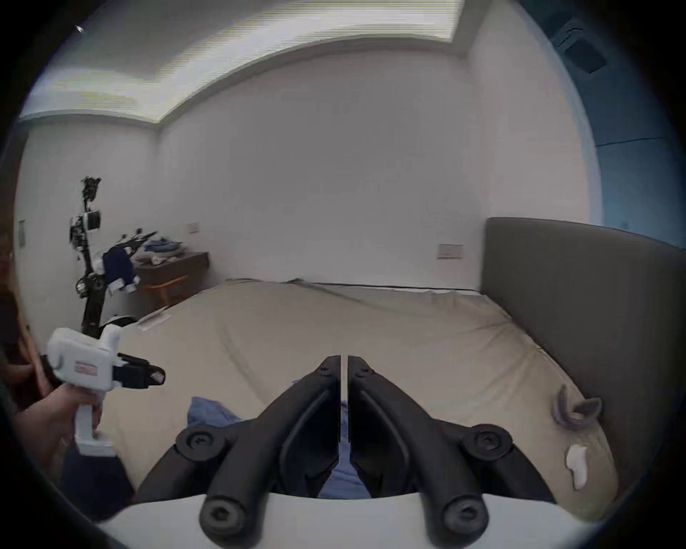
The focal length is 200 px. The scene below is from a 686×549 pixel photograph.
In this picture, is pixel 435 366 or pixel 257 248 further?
pixel 257 248

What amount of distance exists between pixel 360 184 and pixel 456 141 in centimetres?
71.6

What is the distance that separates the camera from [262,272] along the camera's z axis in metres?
1.560

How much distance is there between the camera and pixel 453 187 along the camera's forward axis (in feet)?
3.599

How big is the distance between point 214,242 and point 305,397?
194.1 cm

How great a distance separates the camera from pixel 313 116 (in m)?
1.142

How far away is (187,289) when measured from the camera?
144.3 cm

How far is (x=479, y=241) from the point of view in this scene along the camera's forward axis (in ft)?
3.766

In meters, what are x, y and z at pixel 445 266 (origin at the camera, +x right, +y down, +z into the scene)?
(0.687, -0.059, 1.250)

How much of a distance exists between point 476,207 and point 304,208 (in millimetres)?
1166

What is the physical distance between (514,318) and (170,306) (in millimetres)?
2243

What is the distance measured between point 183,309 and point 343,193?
49.86 inches

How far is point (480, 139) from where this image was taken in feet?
3.080

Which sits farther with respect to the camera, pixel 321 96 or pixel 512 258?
pixel 321 96

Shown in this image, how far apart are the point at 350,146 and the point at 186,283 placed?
5.495 feet

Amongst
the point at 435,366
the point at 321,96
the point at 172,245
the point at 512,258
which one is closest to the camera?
the point at 435,366

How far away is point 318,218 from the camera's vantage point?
1.345 m

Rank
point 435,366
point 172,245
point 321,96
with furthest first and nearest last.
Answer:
point 172,245 > point 321,96 > point 435,366

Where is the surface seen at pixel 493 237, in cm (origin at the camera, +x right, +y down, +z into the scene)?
(91.2, -22.9, 100.1)

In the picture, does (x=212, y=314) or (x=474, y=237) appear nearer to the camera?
(x=212, y=314)

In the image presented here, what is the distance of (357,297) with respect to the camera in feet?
3.925

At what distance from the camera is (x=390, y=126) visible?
106.9 cm

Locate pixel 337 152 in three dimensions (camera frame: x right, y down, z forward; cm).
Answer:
(-3.4, -81.1, 119.2)
